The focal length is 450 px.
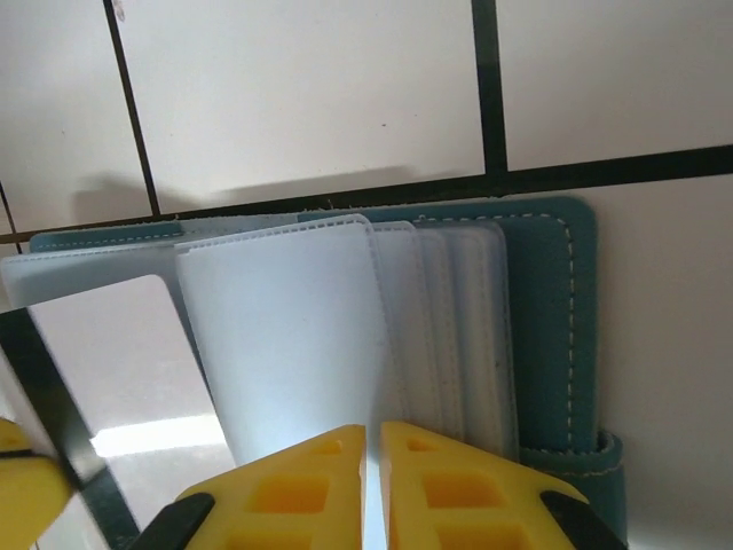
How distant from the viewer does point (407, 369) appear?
0.082m

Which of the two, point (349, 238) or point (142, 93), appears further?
point (142, 93)

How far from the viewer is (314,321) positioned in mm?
88

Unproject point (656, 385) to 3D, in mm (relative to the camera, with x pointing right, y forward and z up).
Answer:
(47, 73, -17)

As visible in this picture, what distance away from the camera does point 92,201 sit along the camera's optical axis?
0.148 metres

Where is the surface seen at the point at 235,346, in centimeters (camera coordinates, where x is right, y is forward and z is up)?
(-2.9, 10.0, -1.5)

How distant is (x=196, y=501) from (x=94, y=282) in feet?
0.245

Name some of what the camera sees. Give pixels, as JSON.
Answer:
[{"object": "clear sleeve", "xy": [285, 334]}]

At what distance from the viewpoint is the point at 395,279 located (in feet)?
0.255

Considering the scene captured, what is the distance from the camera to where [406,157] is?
0.086 metres

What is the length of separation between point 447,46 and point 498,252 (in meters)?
0.037

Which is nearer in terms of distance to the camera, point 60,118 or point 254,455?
point 254,455

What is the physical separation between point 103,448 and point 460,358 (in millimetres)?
105

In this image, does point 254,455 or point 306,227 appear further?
point 254,455

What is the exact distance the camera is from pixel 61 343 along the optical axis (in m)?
0.113

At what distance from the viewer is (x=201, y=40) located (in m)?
0.106

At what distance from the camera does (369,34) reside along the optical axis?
84 millimetres

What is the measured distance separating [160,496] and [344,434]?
0.076 m
